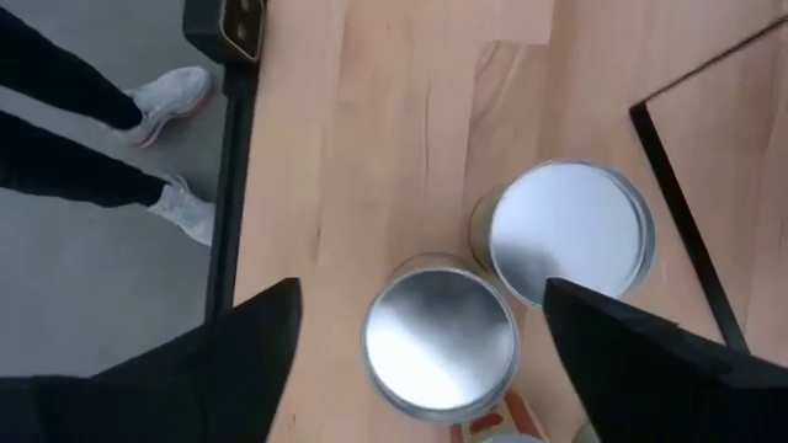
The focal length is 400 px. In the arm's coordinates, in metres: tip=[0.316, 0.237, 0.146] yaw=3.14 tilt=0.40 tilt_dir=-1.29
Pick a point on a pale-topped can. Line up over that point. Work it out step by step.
Pale-topped can: at (569, 231)
Spot straight below the gripper: (432, 272)
Offset right in the picture ≈ 0.057 m
Offset up in the picture ≈ 0.017 m
Picture right, in the arm's axes = (cos(yaw), sin(yaw)) = (cos(3.14), sin(3.14)) = (-1.000, 0.002)
Picture up, in the arm's axes = (-sin(yaw), cos(yaw)) = (-0.002, -1.000)
Move = offset right · picture right + offset up · picture up = 0.057 · (-1.000, 0.002) + 0.017 · (-0.002, -1.000) = (-0.057, -0.017) m
New position = tip + move = (0.316, 0.237) + (-0.057, -0.017) = (0.259, 0.220) m
Distance to move = √((-0.057)² + (-0.017)²) = 0.059 m
Lined up to begin with (within 0.02 m)? 0.059 ≥ 0.02, so no
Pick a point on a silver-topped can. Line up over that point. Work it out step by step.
Silver-topped can: at (440, 335)
Spot straight below the gripper: (432, 272)
Offset right in the picture ≈ 0.003 m
Offset up in the picture ≈ -0.026 m
Picture right, in the arm's axes = (cos(yaw), sin(yaw)) = (cos(3.14), sin(3.14)) = (-1.000, 0.002)
Picture up, in the arm's axes = (-sin(yaw), cos(yaw)) = (-0.002, -1.000)
Move = offset right · picture right + offset up · picture up = 0.003 · (-1.000, 0.002) + (-0.026) · (-0.002, -1.000) = (-0.003, 0.026) m
New position = tip + move = (0.316, 0.237) + (-0.003, 0.026) = (0.313, 0.263) m
Distance to move = √((-0.003)² + 0.026²) = 0.026 m
Lined up to begin with (within 0.02 m)? 0.026 ≥ 0.02, so no
